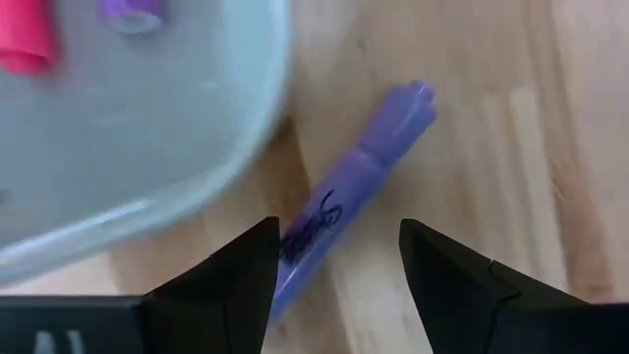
The TCP, moving up or down in the tool frame to center on the purple marker at (403, 118), needs to go 1.5 in up.
The approach depth from the fingertips to the purple marker at (403, 118) is about 0.6 in.
The gap from the gripper tips to the pink marker at (27, 38) is around 5.1 in.
The arm's lateral step to align the jaws with the purple marker at (403, 118) is 0.8 in right.
